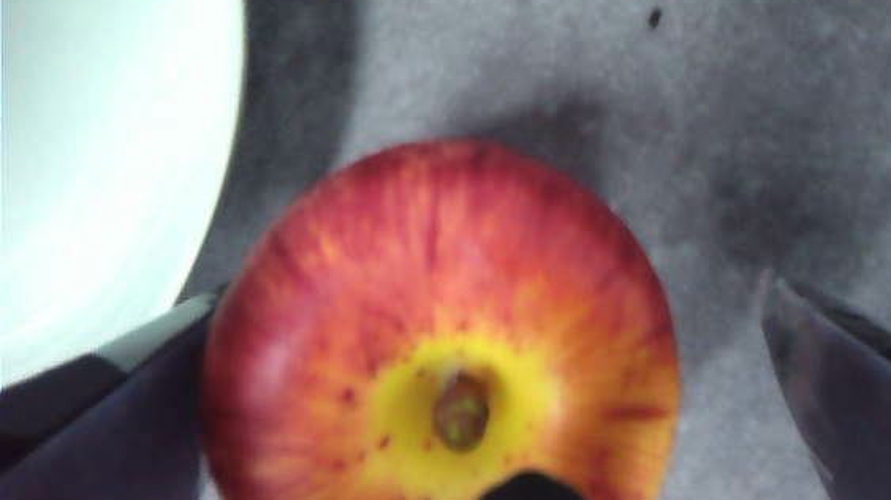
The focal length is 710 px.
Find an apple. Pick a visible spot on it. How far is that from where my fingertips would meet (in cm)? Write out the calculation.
Where the fingertips would meet: at (518, 290), depth ≈ 13.4 cm
Apple: at (445, 329), depth ≈ 9.0 cm
Ahead = object depth − fingertip depth = 9.0 − 13.4 = -4.4 cm
Right of the fingertips ≈ -0.9 cm
Down from the fingertips ≈ -0.4 cm
Distance = √(ahead² + right² + down²) = √((-4.4)² + (-0.9)² + (-0.4)²) = 4.5 cm
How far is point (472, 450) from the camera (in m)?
0.09
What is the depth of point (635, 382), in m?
0.09
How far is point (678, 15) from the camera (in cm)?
14.9
